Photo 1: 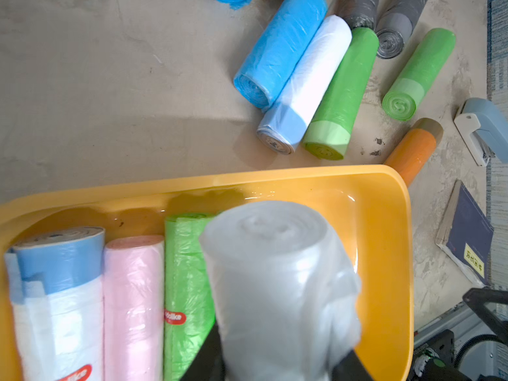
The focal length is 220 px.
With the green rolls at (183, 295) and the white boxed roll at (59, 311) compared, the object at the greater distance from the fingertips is the white boxed roll.
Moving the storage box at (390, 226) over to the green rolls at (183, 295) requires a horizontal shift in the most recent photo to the left.
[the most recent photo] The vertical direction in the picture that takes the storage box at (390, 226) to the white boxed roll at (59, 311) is down.
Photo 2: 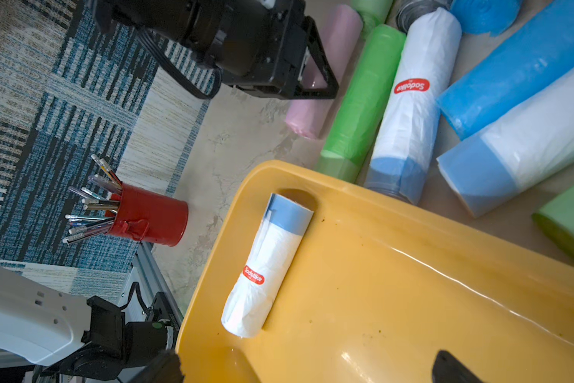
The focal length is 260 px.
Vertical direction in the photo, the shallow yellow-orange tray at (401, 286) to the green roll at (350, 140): up.
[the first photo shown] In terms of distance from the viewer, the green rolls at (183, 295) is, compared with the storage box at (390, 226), closer.
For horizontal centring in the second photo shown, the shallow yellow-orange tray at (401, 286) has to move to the left.
